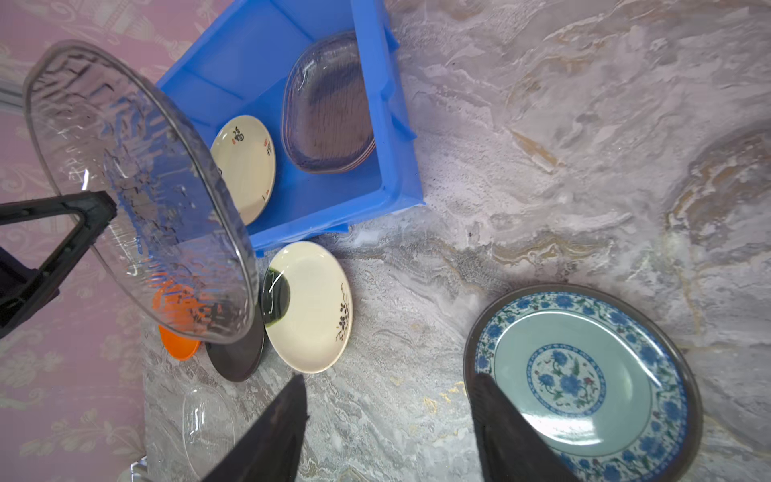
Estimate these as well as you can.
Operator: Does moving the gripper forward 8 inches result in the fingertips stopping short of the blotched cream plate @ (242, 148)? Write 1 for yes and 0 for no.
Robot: 1
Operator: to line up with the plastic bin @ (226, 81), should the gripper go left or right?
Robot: left
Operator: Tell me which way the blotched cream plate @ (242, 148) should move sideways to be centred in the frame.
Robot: right
